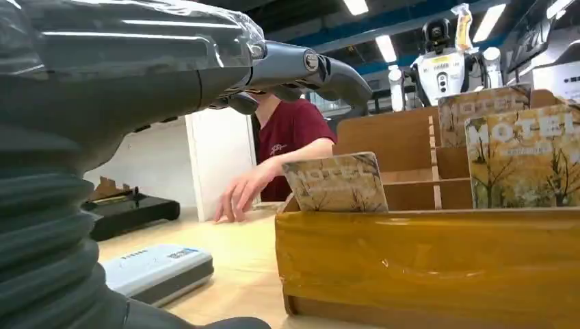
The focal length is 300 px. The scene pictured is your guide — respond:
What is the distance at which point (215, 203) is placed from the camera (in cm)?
54.6

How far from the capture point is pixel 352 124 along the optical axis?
0.284 metres

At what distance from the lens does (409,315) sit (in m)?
0.145
